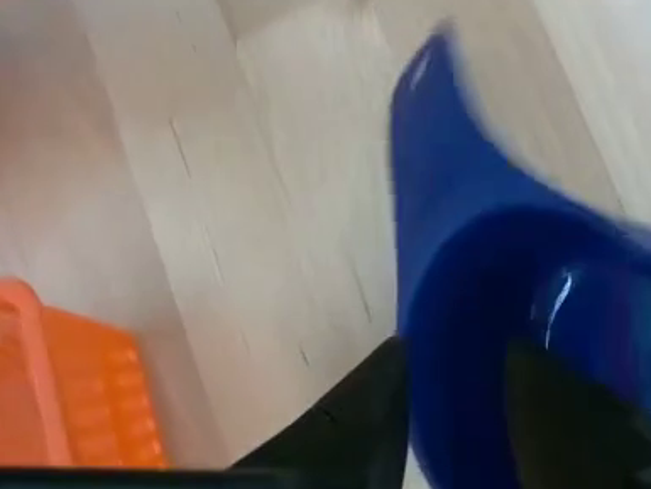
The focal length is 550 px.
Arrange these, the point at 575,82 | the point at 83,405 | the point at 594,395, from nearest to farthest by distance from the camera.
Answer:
the point at 594,395 → the point at 83,405 → the point at 575,82

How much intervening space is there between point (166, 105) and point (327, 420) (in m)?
0.151

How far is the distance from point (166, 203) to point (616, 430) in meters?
0.158

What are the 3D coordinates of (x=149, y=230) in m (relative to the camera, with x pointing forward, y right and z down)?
(0.190, -0.057, -0.004)

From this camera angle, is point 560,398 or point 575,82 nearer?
point 560,398

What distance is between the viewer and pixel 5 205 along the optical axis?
205 mm

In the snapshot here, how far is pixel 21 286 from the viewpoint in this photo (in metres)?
0.131

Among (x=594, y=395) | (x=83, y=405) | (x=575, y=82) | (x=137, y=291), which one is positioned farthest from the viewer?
(x=137, y=291)

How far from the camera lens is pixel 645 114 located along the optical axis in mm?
153

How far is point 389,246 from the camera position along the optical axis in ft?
0.553

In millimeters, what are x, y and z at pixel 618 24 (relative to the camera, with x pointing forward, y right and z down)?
(158, 90, -68)

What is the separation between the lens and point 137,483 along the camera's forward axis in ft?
0.121

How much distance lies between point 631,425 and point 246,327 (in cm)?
13.0

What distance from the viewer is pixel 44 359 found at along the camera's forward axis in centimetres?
12.7

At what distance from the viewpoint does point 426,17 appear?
6.86 inches

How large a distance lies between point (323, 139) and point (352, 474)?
135mm

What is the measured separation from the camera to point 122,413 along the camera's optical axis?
15.6 centimetres

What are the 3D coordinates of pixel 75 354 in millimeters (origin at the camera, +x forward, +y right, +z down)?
(142, -60, 27)

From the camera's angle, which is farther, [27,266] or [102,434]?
[27,266]

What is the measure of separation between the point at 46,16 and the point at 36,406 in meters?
0.135

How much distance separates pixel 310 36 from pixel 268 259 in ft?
0.244

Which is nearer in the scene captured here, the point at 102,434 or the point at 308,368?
the point at 102,434

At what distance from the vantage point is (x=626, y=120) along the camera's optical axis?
154mm
